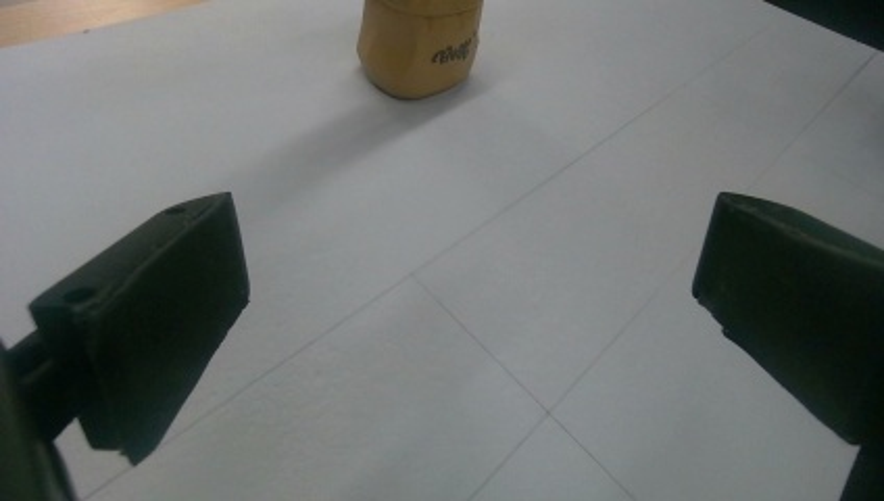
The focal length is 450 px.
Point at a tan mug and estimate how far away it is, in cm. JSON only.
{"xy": [418, 36], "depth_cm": 27.9}
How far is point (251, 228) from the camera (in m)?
0.24
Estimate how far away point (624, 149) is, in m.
0.32
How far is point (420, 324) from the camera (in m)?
0.22
